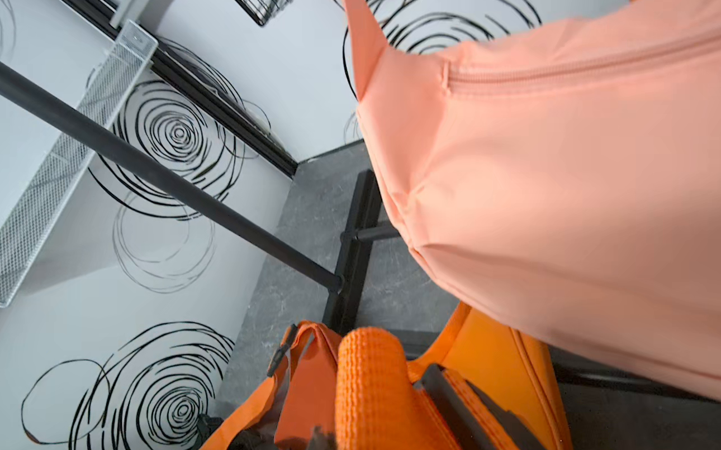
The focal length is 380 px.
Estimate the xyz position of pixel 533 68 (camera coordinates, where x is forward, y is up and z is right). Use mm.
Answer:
(205, 76, 90)

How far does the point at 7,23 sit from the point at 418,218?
0.73 meters

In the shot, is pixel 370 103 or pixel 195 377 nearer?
pixel 370 103

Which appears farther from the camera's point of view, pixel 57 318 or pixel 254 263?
pixel 254 263

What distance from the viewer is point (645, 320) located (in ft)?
0.45

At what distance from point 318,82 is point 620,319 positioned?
2.144 feet

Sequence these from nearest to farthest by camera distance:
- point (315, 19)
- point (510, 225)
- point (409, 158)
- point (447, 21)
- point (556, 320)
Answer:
point (556, 320)
point (510, 225)
point (409, 158)
point (447, 21)
point (315, 19)

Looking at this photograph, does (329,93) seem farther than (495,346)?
Yes

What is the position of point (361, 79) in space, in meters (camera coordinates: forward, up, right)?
(0.204, 0.073, 0.000)

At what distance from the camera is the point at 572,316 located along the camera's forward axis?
6.05 inches

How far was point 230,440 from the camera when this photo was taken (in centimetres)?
52.6

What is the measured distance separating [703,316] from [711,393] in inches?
0.89

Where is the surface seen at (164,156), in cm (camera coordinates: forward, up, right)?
(71.6, 12.6, -38.7)

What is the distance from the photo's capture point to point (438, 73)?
0.759 ft

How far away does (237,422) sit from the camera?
0.53 meters

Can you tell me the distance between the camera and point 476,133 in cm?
22.3

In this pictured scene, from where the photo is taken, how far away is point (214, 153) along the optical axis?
79.6cm

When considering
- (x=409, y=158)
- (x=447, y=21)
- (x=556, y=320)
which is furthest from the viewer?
(x=447, y=21)

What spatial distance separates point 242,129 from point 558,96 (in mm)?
741

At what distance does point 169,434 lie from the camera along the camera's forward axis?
2.192 feet

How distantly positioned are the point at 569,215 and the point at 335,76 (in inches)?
22.85

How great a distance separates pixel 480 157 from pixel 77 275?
66.5cm

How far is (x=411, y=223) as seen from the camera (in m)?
0.24
